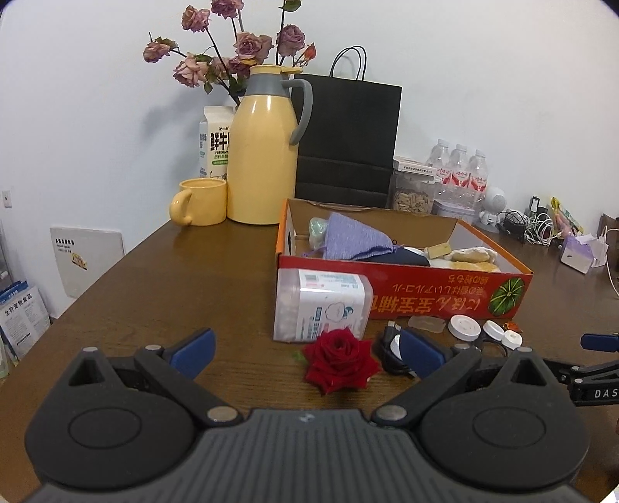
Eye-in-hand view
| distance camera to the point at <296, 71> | 44.8 centimetres |
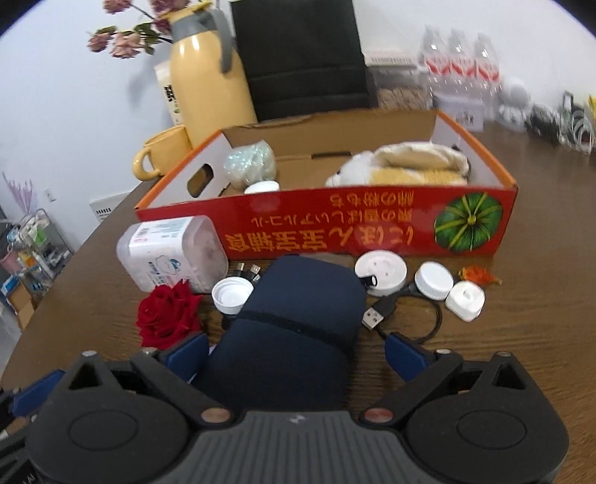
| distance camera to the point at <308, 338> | 13.6 centimetres |
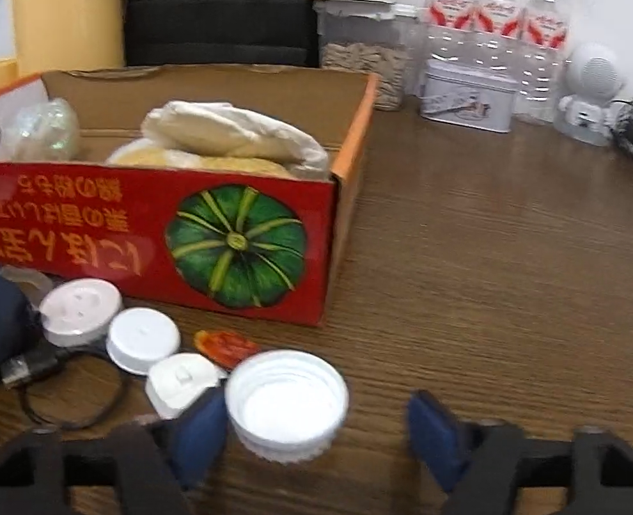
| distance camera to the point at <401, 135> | 45.7 centimetres |
